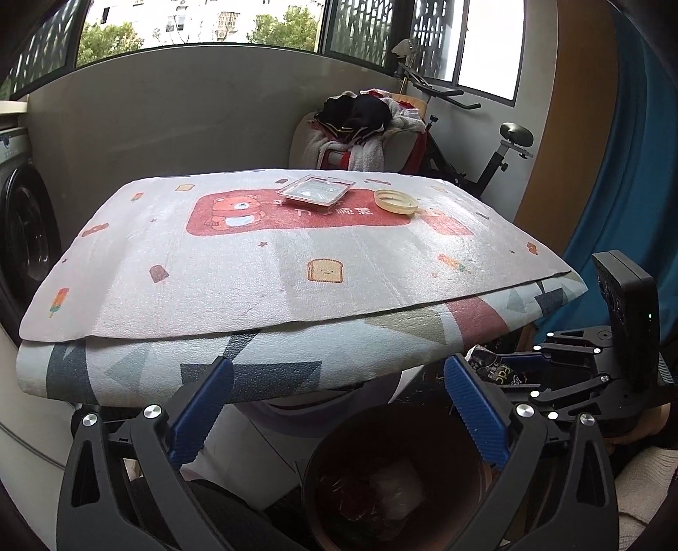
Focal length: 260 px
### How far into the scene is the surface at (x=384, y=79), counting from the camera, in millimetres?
That's 1431 mm.

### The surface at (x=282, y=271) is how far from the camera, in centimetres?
I'd estimate 28.8 cm.

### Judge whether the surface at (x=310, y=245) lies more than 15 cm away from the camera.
yes

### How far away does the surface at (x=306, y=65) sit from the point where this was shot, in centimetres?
Maybe 104.1 cm.

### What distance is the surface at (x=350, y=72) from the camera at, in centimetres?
I'd estimate 123.7 cm.

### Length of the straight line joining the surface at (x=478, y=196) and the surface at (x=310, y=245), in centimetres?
About 135.6 cm.

